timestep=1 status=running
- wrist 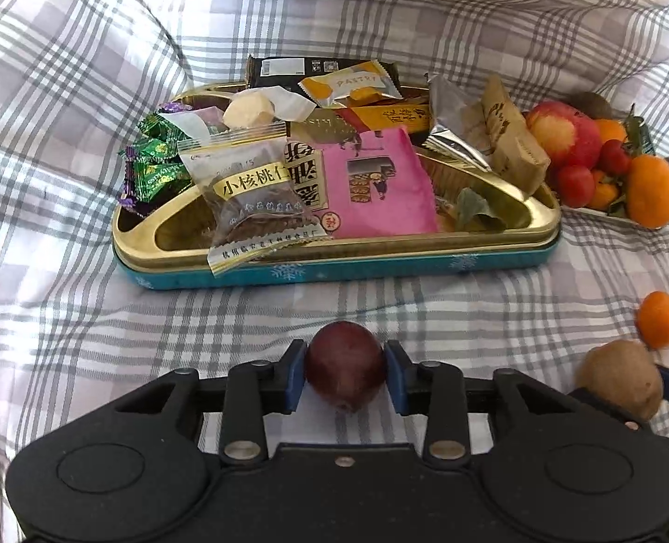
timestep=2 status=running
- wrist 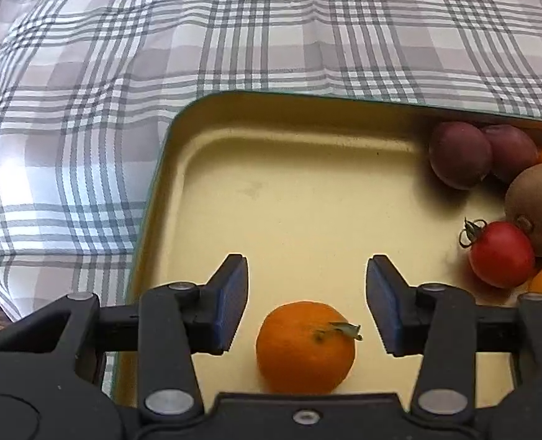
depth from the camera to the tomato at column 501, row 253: 0.218 metres
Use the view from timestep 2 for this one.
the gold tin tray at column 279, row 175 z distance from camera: 0.274 metres
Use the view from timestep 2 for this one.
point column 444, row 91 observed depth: 0.278 metres
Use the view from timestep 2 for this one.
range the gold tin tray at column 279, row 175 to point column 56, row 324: 0.198 metres
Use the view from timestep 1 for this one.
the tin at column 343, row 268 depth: 0.187 metres
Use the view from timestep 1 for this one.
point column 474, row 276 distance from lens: 0.199 metres
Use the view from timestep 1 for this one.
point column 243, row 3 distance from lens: 0.236 metres
